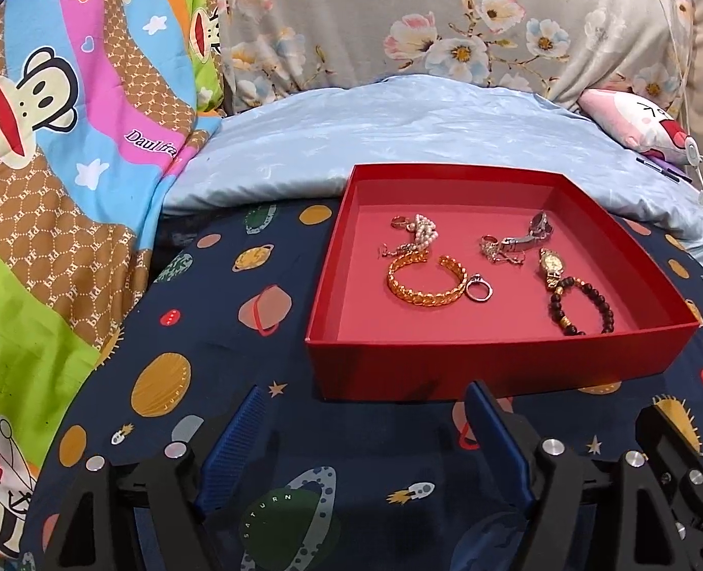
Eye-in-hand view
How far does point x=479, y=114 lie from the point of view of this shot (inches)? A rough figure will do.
approximately 25 inches

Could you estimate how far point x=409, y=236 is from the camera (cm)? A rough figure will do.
approximately 28 centimetres

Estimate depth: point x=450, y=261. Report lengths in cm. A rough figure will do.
approximately 24 centimetres

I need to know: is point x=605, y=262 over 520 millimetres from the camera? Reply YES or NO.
NO

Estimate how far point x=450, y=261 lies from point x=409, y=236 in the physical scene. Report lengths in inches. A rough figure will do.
approximately 2 inches

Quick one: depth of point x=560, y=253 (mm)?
approximately 244 millimetres

